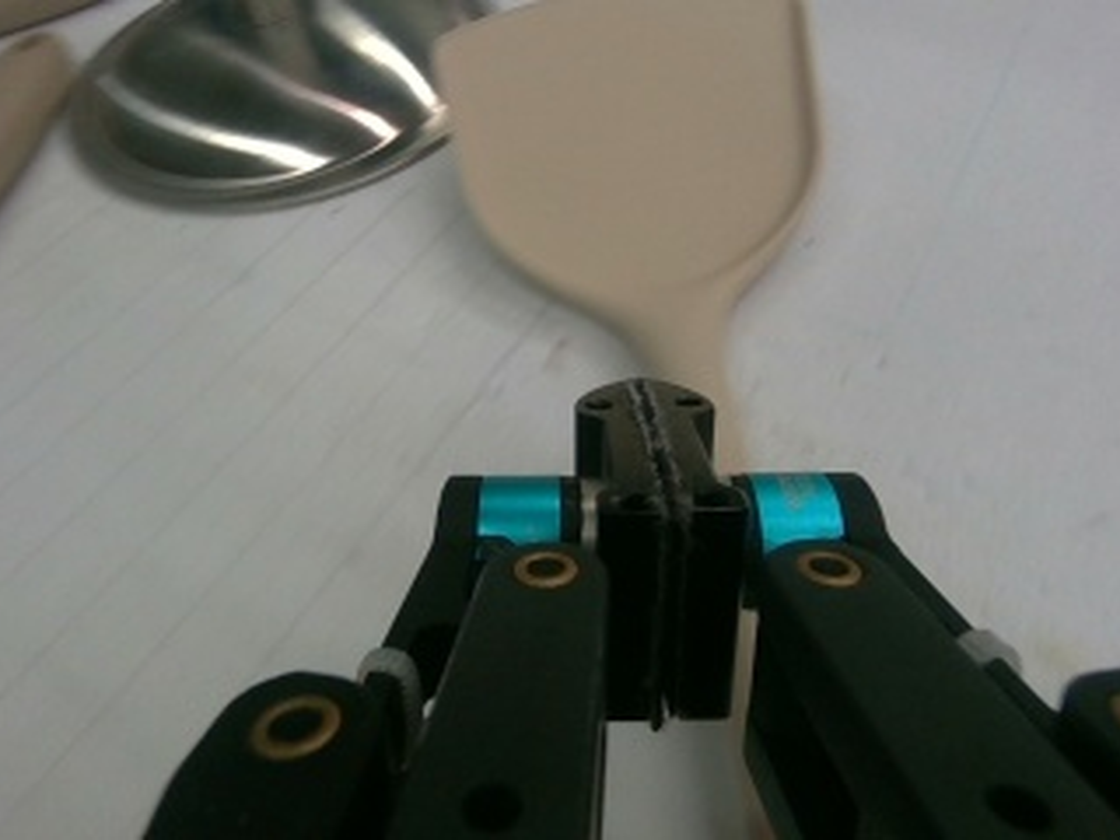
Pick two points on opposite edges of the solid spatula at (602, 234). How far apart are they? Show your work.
Actual span ~ 7.5 cm
Endpoints: (484, 234), (789, 234)
Span in pixels = 789 - 484 = 305 px
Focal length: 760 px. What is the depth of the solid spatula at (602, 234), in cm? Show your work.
Distance = focal length * actual span / span in pixels = 760 * 7.5 / 305 = 18.7 cm
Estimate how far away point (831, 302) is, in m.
0.185
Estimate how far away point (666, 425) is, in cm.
8.7
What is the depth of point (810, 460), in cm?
16.1
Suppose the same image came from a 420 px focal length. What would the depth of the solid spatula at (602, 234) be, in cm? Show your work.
Distance = focal length * actual span / span in pixels = 420 * 7.5 / 305 = 10.3 cm
